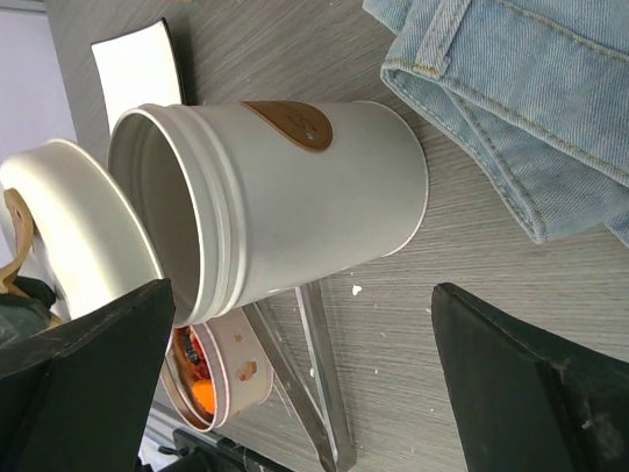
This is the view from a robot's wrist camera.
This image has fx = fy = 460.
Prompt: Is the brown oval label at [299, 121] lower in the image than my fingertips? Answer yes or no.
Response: No.

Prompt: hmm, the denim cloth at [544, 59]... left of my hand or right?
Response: My answer: right.

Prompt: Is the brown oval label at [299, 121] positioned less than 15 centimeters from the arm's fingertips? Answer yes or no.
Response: yes

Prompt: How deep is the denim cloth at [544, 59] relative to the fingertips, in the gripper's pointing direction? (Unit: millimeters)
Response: 94 millimeters.

